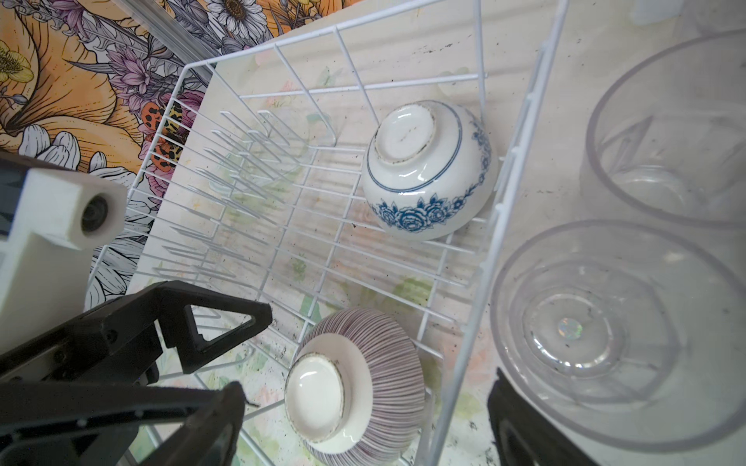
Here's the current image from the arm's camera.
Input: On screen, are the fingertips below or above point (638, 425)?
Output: In the photo, the fingertips are above point (638, 425).
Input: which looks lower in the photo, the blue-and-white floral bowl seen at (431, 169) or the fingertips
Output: In the photo, the fingertips appear lower than the blue-and-white floral bowl seen at (431, 169).
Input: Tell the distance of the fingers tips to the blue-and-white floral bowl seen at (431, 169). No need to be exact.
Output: The blue-and-white floral bowl seen at (431, 169) is 14 cm away.
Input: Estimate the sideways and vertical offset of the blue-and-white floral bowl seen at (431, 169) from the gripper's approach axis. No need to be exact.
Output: The alignment correction needed for the blue-and-white floral bowl seen at (431, 169) in the gripper's own frame is 5 cm to the right and 5 cm up.
